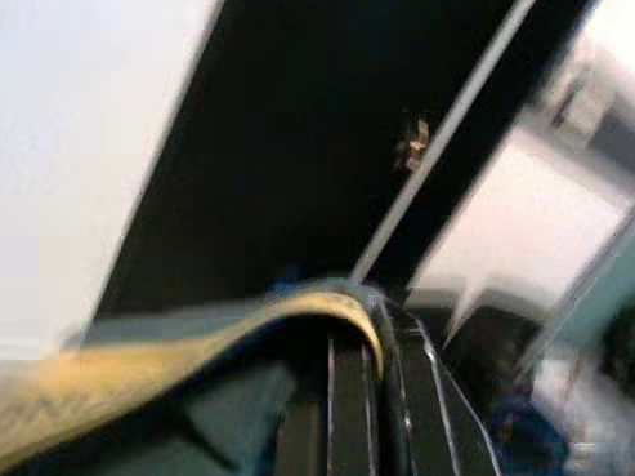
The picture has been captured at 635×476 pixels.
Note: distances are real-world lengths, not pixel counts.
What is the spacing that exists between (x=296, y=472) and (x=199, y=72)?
994 millimetres

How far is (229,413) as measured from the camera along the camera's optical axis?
0.098 meters

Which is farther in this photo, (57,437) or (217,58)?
(217,58)

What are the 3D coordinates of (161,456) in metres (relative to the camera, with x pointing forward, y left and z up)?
(0.096, 0.029, -0.041)

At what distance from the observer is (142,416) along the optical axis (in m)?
0.098

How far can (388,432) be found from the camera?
73mm

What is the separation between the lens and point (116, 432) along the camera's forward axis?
97 millimetres

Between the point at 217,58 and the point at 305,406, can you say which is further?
the point at 217,58

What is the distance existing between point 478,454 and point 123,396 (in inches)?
2.74

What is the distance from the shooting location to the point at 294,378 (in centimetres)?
9.6

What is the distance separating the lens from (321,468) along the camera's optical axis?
68 mm

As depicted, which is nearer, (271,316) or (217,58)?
(271,316)

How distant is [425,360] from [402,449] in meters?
0.017

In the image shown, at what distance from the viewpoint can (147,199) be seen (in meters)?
1.075

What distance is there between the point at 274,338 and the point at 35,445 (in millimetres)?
49

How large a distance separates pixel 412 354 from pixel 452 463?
0.020m

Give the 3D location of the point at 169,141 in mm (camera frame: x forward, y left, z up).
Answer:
(1025, 288, 189)

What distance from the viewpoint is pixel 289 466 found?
0.226 ft

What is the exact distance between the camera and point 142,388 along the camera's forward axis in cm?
10.3

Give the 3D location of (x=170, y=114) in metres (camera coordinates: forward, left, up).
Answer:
(0.998, 0.278, 0.235)

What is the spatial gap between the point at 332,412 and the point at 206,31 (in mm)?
975
